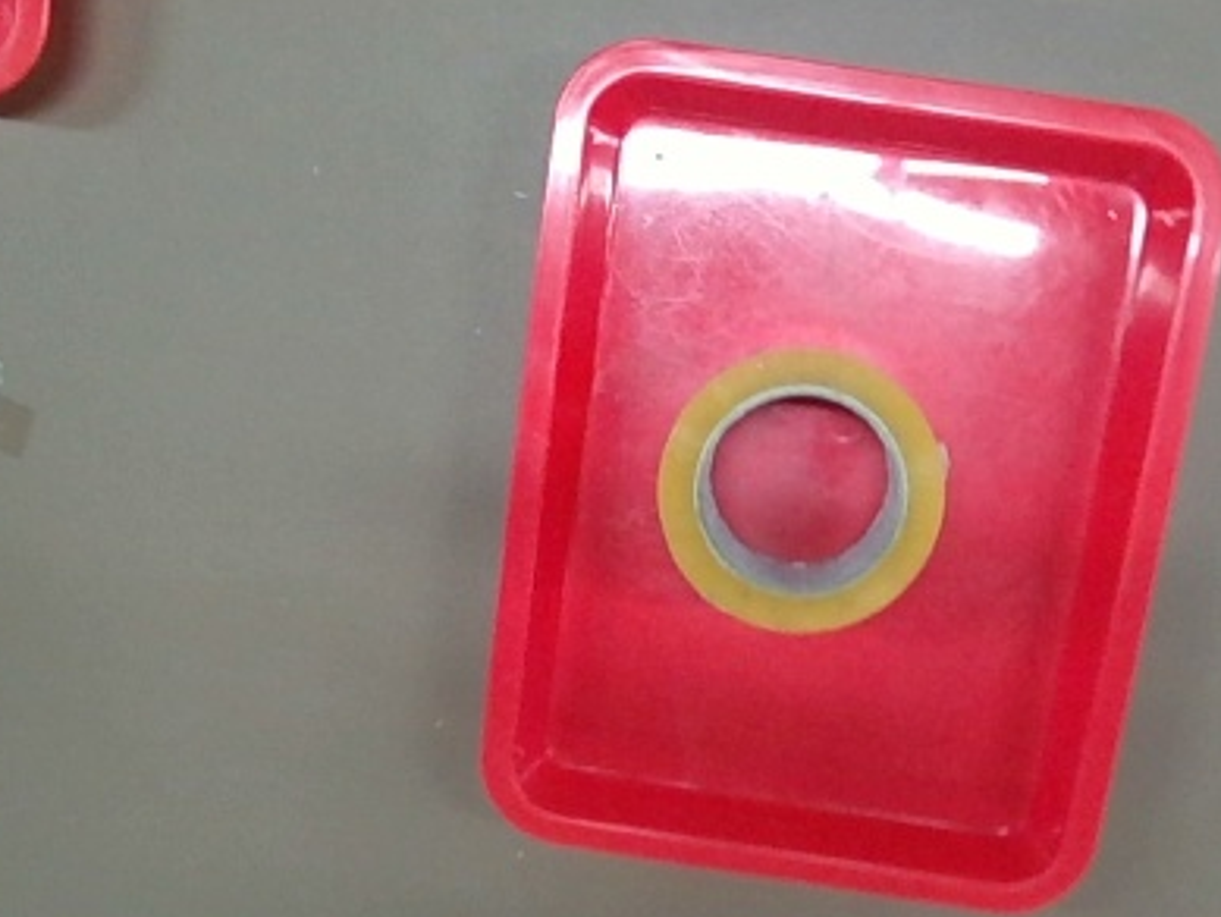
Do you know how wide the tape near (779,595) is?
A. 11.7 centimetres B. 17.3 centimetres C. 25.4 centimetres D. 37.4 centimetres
A.
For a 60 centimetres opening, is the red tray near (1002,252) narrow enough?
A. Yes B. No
A.
